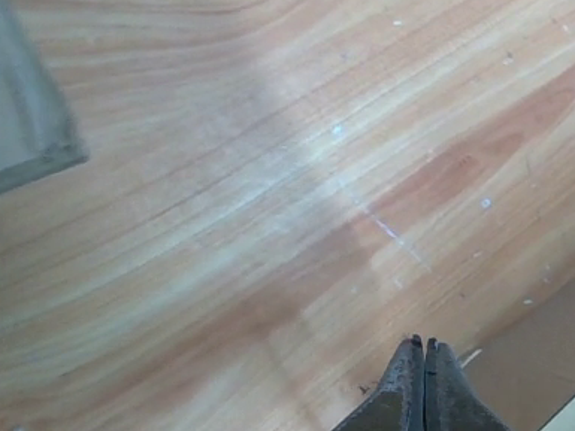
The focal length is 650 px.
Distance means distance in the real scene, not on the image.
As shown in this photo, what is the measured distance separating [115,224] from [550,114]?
13.9 centimetres

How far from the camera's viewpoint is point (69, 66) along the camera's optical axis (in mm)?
154

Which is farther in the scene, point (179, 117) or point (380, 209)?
point (380, 209)

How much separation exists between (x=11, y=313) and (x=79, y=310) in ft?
0.044

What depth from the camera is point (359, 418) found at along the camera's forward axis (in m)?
0.093

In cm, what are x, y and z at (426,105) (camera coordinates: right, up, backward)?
(4.0, 3.2, -18.8)

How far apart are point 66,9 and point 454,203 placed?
112 mm

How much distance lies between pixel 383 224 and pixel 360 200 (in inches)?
0.40

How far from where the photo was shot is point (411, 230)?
190 mm

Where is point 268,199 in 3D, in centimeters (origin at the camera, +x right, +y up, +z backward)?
(-0.4, 0.4, -17.3)

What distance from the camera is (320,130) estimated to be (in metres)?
0.177

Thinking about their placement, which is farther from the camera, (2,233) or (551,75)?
(551,75)

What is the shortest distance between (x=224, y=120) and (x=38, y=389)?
0.075m

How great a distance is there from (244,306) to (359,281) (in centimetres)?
3.4

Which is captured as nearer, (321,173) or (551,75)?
(321,173)

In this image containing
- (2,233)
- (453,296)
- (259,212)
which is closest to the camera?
(2,233)

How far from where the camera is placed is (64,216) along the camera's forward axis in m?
0.156

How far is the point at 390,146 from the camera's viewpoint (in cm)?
18.5

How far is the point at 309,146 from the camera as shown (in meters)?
0.176

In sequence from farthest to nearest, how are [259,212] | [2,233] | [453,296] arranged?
[453,296], [259,212], [2,233]

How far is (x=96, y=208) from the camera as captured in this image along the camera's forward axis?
0.519 ft

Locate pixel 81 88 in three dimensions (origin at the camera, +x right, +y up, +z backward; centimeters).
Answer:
(-4.3, 2.7, -15.5)

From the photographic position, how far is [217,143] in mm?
167
